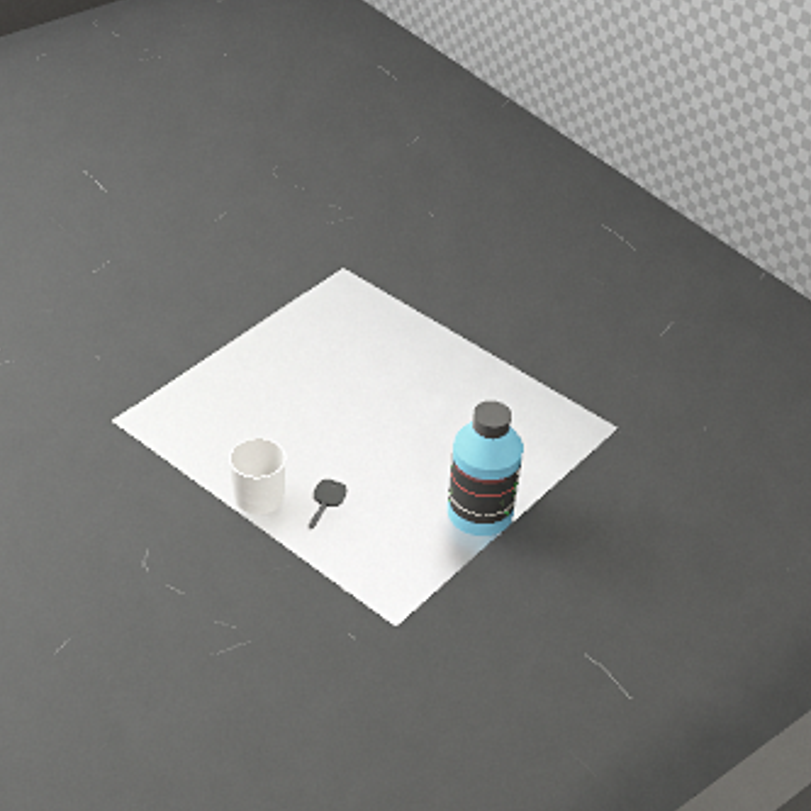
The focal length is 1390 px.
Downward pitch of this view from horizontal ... 43°
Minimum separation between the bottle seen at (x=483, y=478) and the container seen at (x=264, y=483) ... 5.3 in
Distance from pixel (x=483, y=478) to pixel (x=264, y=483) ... 7.0 in
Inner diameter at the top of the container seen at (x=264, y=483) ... 1.7 in
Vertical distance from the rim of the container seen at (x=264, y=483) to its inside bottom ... 1.7 in
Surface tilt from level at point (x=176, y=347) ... 0°
